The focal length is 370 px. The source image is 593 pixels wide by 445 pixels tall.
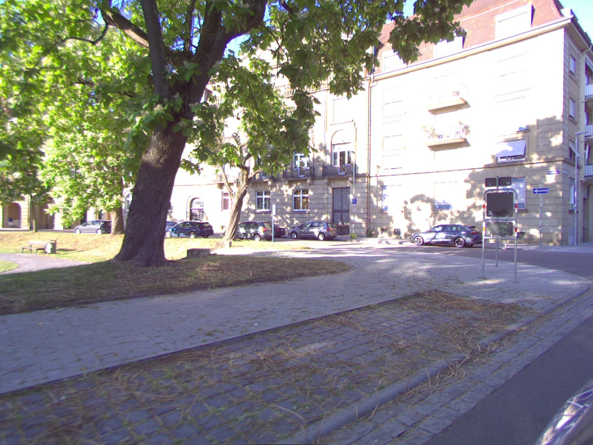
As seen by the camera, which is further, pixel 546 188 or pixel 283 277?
pixel 546 188

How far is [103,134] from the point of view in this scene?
11.9 m

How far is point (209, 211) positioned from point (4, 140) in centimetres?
3418

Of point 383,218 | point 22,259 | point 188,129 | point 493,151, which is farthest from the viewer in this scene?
point 383,218

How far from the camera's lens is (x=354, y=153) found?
103 feet

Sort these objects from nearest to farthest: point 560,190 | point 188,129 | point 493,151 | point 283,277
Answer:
point 188,129 → point 283,277 → point 560,190 → point 493,151

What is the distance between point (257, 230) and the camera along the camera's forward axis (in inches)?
1046

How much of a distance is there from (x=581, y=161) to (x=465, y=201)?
770cm

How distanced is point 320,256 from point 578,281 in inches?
280

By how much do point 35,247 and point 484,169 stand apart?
30708 millimetres

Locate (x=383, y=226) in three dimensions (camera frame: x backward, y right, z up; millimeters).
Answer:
(-32736, 7646, -354)

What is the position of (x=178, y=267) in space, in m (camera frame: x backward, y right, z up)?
(-7.87, -2.55, -0.95)

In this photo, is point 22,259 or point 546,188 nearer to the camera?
point 22,259

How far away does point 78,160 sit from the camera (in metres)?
20.7

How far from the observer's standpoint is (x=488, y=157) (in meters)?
27.3

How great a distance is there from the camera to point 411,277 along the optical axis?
892 centimetres

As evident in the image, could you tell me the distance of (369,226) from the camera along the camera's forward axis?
33.3 m

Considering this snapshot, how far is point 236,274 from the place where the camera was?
7999 millimetres

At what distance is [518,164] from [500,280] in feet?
67.5

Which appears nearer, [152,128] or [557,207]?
[152,128]

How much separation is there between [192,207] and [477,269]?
37.2 meters

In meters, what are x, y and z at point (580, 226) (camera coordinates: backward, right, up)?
(-27.09, 20.28, -0.30)

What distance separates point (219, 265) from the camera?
338 inches
